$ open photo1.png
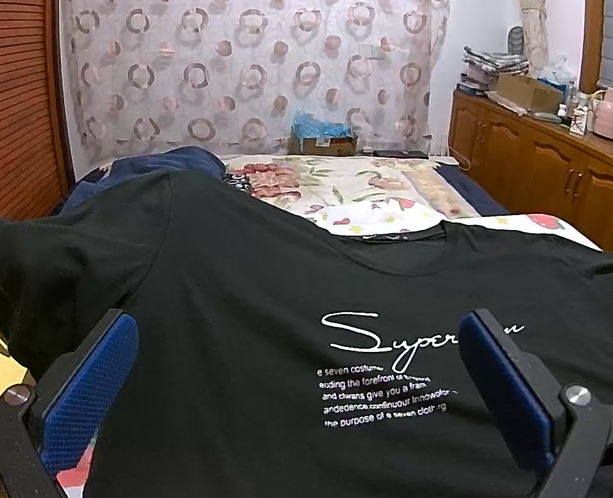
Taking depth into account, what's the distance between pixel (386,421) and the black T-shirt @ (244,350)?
approximately 10.7 cm
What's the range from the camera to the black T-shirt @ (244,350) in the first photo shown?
approximately 24.8 cm
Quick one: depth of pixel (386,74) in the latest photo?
approximately 197.8 cm
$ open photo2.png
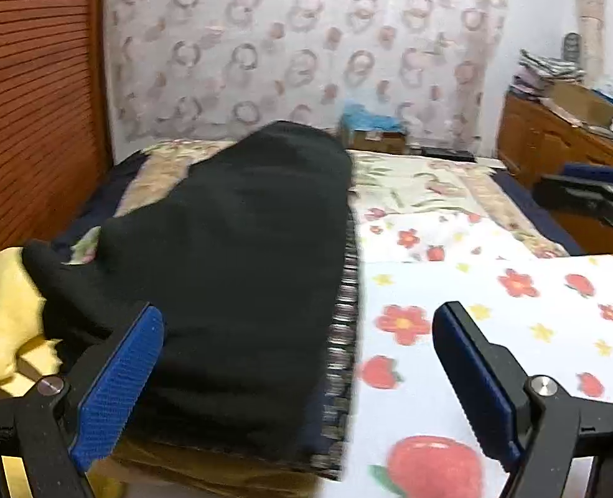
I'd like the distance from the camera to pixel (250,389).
approximately 15.2 cm
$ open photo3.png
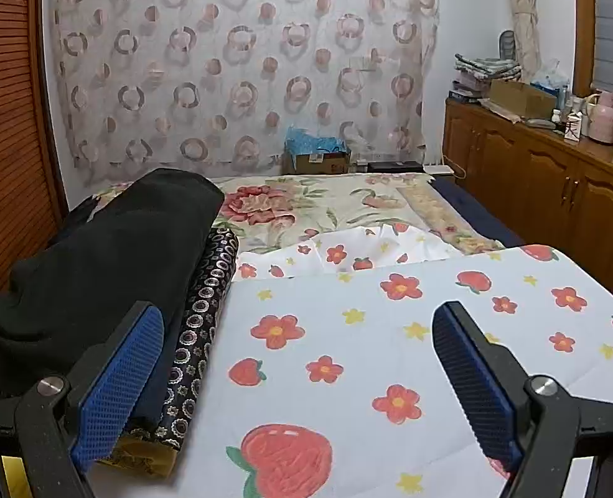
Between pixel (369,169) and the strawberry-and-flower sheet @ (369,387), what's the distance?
approximately 187.1 cm
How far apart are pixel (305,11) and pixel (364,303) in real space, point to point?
approximately 185.3 cm
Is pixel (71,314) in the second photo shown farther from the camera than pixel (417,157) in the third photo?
no
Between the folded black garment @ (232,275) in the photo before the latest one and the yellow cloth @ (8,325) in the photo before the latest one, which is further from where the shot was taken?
the yellow cloth
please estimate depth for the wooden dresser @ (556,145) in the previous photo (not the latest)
approximately 157.1 cm
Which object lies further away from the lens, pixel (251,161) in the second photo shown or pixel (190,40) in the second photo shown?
pixel (190,40) in the second photo shown
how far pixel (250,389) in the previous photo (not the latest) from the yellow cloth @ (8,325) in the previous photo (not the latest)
approximately 33.2 cm
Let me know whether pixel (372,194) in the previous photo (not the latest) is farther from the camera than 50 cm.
yes
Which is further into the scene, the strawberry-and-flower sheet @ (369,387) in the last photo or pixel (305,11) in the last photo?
pixel (305,11) in the last photo
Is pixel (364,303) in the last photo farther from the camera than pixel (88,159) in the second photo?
no
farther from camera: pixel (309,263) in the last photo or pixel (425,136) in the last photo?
pixel (425,136) in the last photo
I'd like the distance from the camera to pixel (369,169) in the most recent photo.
approximately 208.3 cm
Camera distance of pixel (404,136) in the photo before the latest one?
approximately 183.3 cm
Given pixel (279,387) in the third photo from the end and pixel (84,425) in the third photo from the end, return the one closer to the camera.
pixel (84,425) in the third photo from the end
